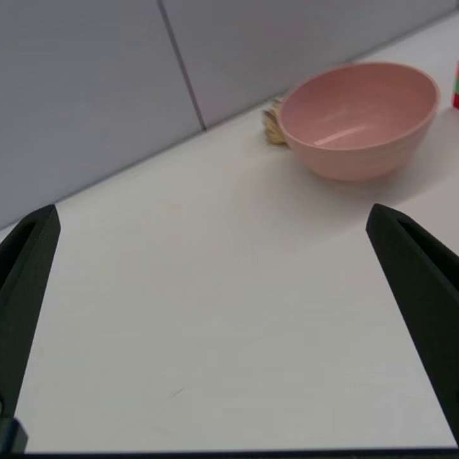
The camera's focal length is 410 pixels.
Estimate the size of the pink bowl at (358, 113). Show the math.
Physical size: about 14.5 cm
Opposite edges: (288, 145), (438, 95)
Apparent size = sqrt((438 - 288)^2 + (145 - 95)^2) = 158 px
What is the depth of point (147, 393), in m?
0.351
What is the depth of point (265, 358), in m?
0.339
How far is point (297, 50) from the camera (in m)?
0.551
